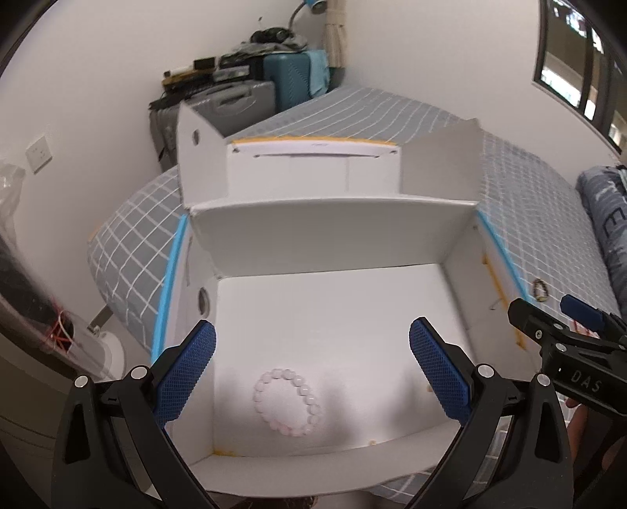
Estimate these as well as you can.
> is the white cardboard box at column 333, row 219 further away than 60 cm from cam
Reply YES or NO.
NO
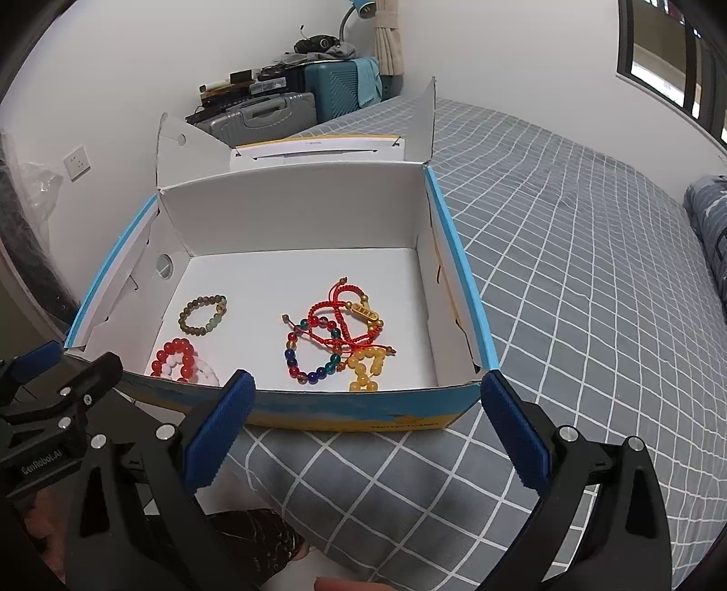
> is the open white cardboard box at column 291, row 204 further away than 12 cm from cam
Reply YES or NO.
YES
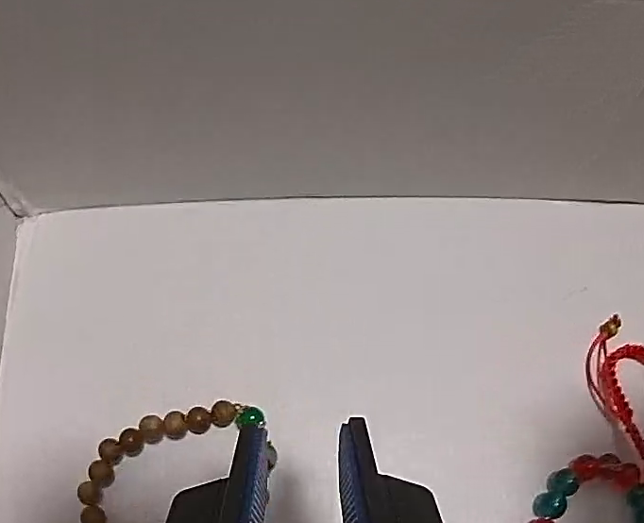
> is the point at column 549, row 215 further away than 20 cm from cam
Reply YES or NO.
YES
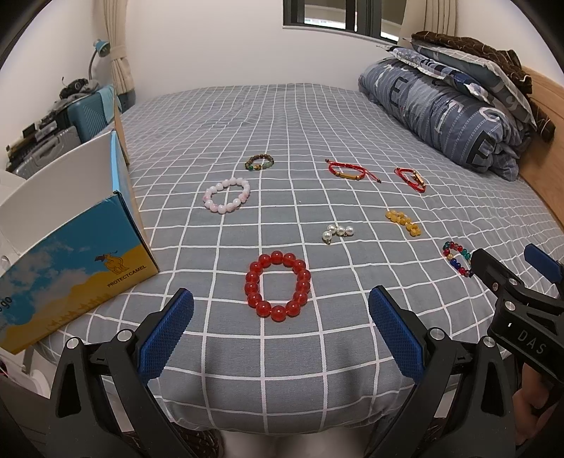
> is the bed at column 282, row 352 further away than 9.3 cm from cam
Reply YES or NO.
YES
